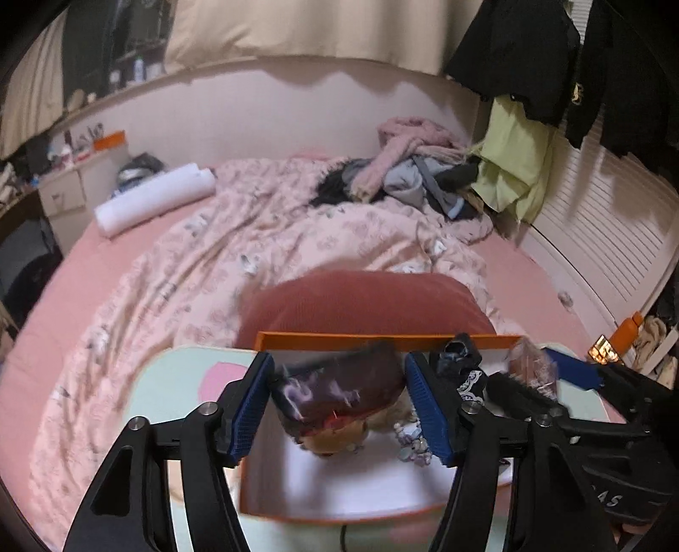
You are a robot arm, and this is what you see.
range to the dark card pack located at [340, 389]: 9 centimeters
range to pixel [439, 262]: 53 centimeters
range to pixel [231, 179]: 88 centimeters
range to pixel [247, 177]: 85 centimeters
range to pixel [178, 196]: 81 centimeters
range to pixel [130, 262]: 58 centimeters
